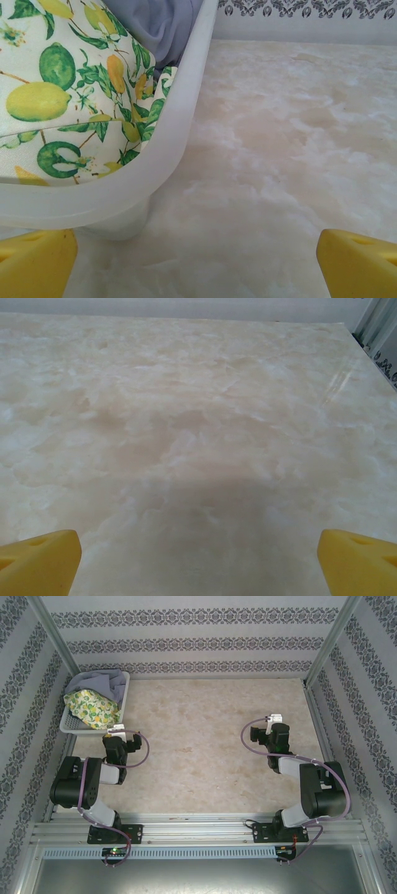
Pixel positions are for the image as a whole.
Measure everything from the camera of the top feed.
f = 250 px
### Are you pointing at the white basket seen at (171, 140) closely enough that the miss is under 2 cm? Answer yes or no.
no

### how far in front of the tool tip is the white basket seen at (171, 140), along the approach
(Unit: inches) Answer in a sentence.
To be level with the white basket seen at (171, 140), the gripper must still advance 1.0 in.

